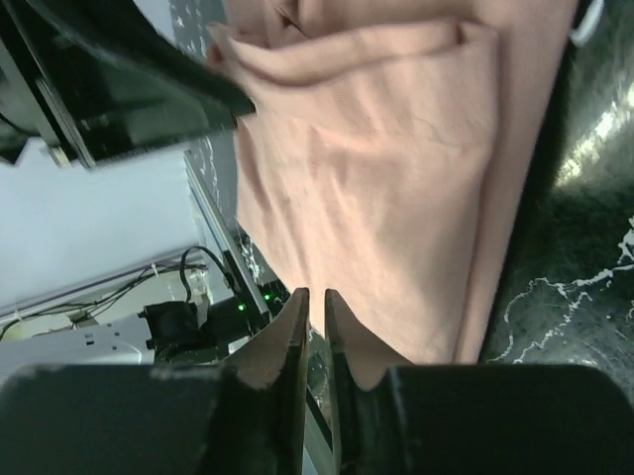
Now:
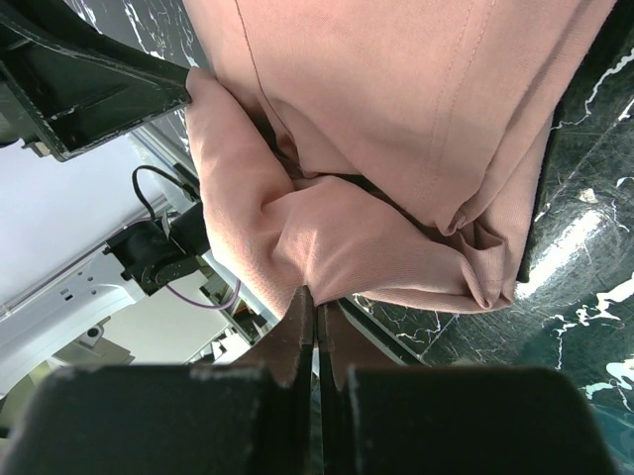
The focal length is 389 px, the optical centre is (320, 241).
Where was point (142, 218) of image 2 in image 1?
[171, 260]
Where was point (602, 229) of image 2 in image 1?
out of view
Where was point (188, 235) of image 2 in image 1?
[214, 327]
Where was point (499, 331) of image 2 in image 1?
out of view
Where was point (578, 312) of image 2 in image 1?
out of view
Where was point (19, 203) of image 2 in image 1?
[70, 225]
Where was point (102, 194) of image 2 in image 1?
[145, 233]
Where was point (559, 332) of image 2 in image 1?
out of view
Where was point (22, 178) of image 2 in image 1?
[82, 207]
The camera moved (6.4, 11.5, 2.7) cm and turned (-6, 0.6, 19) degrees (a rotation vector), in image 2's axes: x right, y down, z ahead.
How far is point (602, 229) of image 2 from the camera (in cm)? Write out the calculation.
Match in image 1: out of view, so can't triangulate
Depth ≈ 14.2 cm
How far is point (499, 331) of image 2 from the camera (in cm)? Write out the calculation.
Match in image 1: out of view, so can't triangulate
Depth ≈ 23.7 cm
